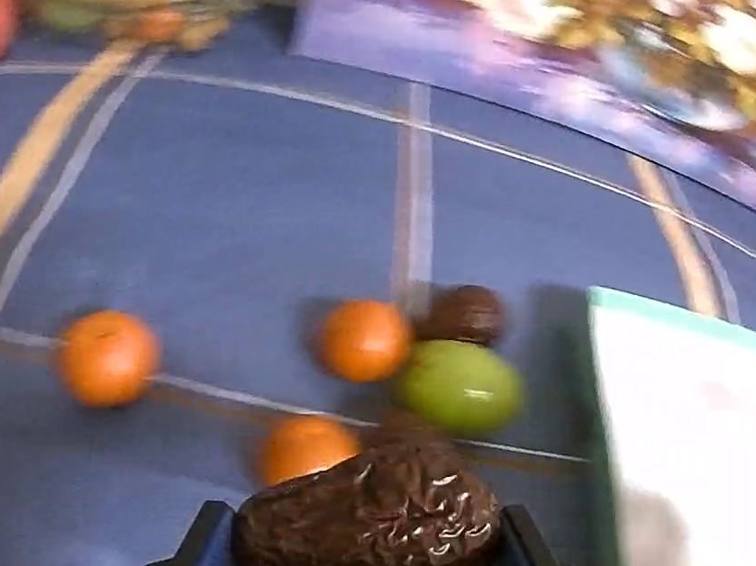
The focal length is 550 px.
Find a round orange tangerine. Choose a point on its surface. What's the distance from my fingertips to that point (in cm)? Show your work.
Where the fingertips would meet: pixel (355, 510), depth ≈ 13.1 cm
Round orange tangerine: pixel (301, 446), depth ≈ 19.0 cm
Ahead = object depth − fingertip depth = 19.0 − 13.1 = 5.9 cm
Right of the fingertips ≈ -1.9 cm
Down from the fingertips ≈ -0.7 cm
Straight-line distance = √(ahead² + right² + down²) = √(5.9² + (-1.9)² + (-0.7)²) = 6.2 cm
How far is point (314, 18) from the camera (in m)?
0.349
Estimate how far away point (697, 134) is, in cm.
38.7
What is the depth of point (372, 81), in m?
0.370
